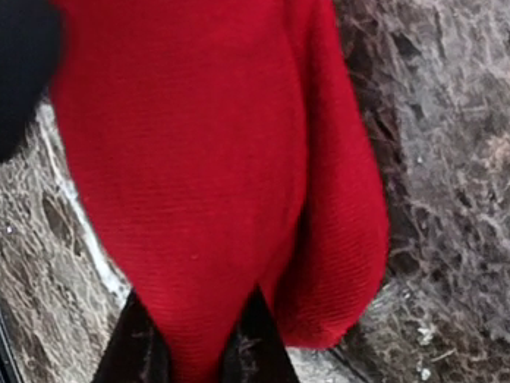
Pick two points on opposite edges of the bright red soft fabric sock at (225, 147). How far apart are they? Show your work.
Actual span ≈ 4.2 cm
Edges: (78, 188), (357, 111)
Span in the image = √((357 - 78)² + (188 - 111)²) = 289 px
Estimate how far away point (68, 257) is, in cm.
13.4
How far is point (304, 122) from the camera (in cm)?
6.9
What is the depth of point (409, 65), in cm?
7.3
